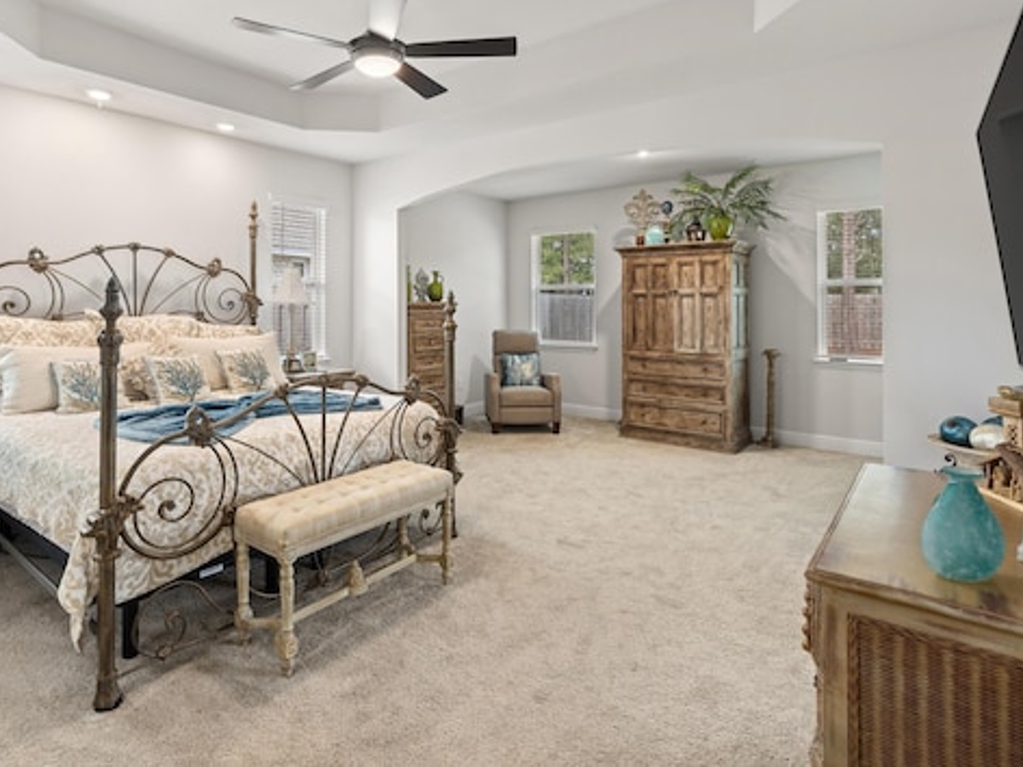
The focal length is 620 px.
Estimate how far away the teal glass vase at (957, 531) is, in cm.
125.1
